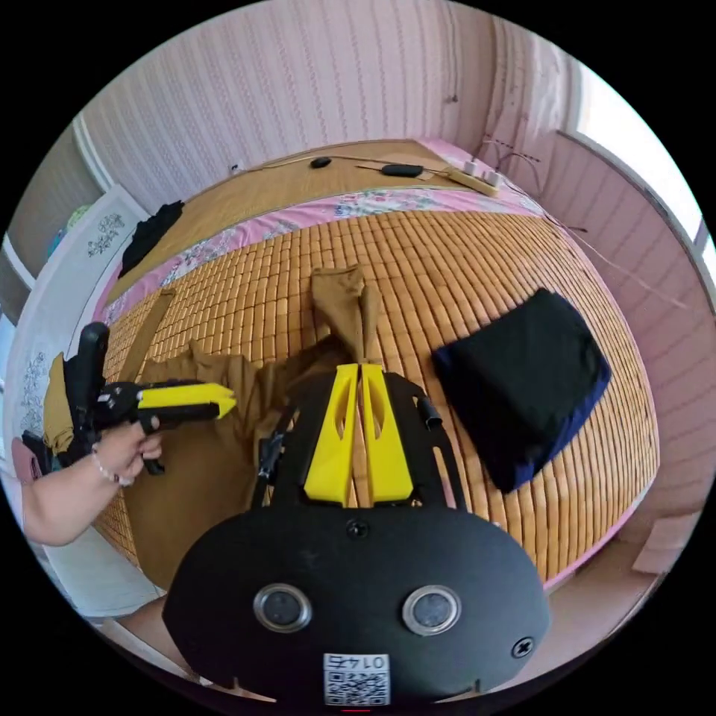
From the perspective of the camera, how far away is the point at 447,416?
0.794 ft

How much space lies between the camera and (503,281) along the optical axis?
31.5cm

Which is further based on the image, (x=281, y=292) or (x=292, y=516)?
(x=281, y=292)

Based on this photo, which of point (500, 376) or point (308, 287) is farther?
point (308, 287)

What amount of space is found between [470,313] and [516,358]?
0.107m

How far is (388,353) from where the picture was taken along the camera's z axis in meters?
0.285

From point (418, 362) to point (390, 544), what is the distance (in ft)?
0.822

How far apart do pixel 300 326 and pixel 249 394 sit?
131 mm

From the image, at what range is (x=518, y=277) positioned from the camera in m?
0.317

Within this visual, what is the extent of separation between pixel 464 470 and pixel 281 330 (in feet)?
1.084

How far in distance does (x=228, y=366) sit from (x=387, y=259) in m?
0.336

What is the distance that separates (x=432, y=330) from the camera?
29.0 centimetres

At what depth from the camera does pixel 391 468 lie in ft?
0.212

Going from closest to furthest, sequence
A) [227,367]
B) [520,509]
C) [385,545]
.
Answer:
[385,545] < [520,509] < [227,367]

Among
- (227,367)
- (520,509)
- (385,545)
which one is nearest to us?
(385,545)

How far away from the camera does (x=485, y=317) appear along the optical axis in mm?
288

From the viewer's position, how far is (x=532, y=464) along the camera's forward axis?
18.0cm

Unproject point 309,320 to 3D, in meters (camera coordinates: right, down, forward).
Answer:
(-0.076, -0.071, 0.323)

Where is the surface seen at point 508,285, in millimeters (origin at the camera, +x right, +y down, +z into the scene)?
(282, -147, 311)

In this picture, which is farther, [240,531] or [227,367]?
[227,367]

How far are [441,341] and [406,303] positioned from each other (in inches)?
3.27

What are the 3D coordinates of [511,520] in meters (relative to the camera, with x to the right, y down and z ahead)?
(0.198, 0.200, 0.176)

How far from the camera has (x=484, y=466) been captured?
0.213 metres
